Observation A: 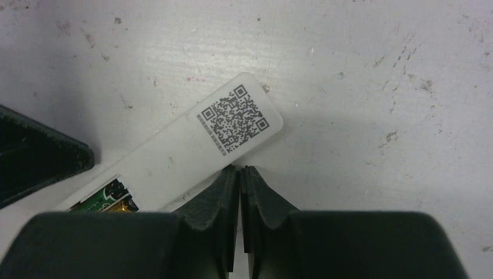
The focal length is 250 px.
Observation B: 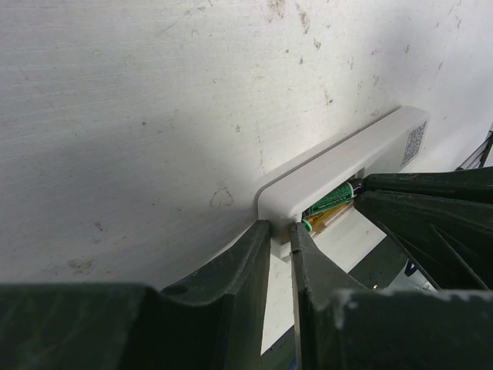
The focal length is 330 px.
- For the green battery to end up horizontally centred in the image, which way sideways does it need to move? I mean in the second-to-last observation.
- Right
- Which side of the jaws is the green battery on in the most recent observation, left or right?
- Right
